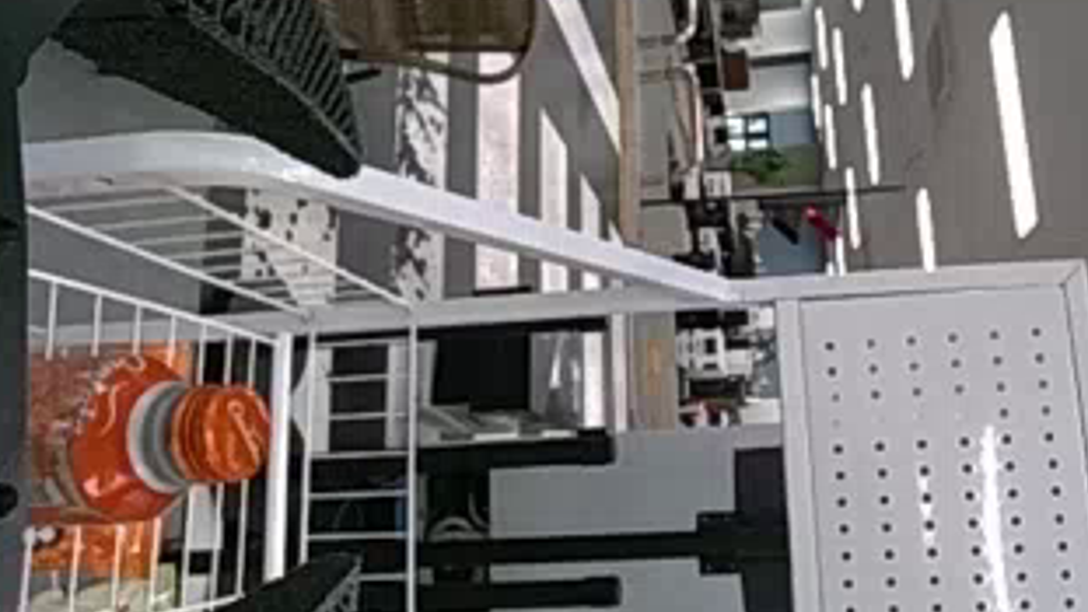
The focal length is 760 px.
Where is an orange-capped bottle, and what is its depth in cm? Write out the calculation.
Location: (138, 435)
Edges: (148, 358), (148, 519)
Size in the image = 519 - 358 = 161 px
True size ~ 6.2 cm
Depth = focal length * true size / size in the image = 760 * 6.2 / 161 = 29.3 cm
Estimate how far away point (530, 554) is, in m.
1.394
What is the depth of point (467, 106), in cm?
327.6
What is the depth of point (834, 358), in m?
0.472
